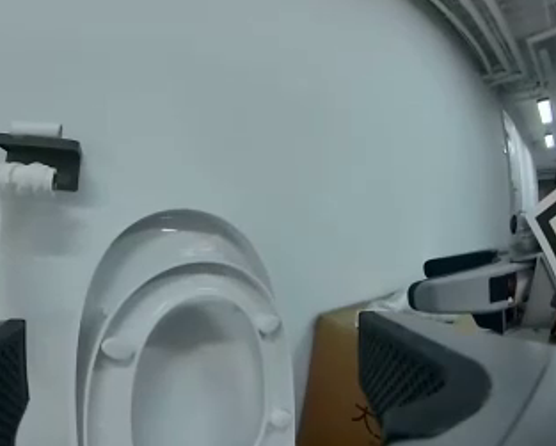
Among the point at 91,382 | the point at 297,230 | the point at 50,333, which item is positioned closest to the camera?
the point at 91,382

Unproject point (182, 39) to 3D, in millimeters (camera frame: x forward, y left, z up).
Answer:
(593, 234, 497)

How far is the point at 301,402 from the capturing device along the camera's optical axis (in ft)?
2.917

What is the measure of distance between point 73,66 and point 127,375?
2.106 feet

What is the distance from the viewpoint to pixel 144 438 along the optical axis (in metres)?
0.336

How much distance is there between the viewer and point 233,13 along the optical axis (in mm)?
690

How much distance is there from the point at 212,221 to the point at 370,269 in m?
0.792

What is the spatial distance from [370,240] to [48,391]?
3.643 ft

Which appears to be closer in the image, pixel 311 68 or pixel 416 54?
pixel 311 68

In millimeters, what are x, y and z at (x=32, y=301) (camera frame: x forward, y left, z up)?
(407, 498, -186)

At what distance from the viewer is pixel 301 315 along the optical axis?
0.857 meters

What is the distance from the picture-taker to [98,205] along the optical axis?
0.491 m

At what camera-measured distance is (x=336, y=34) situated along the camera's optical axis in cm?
98.2

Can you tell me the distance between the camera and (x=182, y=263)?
35.6 centimetres

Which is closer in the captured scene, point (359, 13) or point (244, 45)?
point (244, 45)

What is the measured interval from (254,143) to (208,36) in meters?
0.341

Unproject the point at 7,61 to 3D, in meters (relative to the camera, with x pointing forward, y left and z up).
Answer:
(0.331, 0.575, 0.361)

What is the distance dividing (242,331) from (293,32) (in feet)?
3.108

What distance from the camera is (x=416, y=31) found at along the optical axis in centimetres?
150.7

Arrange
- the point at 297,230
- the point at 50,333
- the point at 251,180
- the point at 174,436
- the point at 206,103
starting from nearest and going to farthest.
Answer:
the point at 174,436
the point at 50,333
the point at 206,103
the point at 251,180
the point at 297,230

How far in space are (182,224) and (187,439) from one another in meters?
0.376

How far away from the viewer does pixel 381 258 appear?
111.0 cm

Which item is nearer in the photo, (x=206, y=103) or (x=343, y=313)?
(x=206, y=103)
